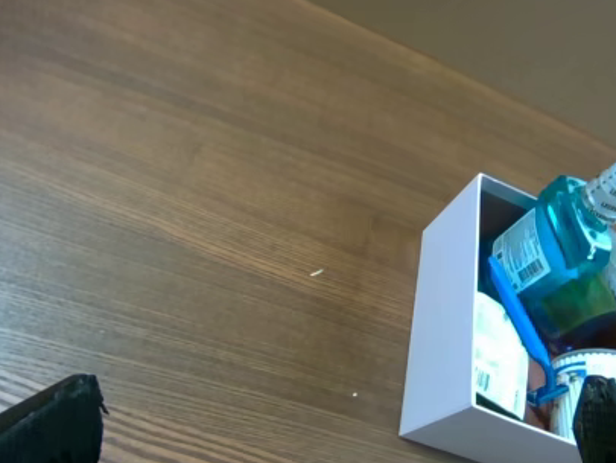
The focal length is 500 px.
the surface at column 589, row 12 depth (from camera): 0.53 m
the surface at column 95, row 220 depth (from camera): 0.36 m
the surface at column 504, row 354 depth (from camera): 0.35 m
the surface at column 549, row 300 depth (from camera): 0.38 m
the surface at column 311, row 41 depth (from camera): 0.56 m
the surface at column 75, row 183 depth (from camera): 0.37 m
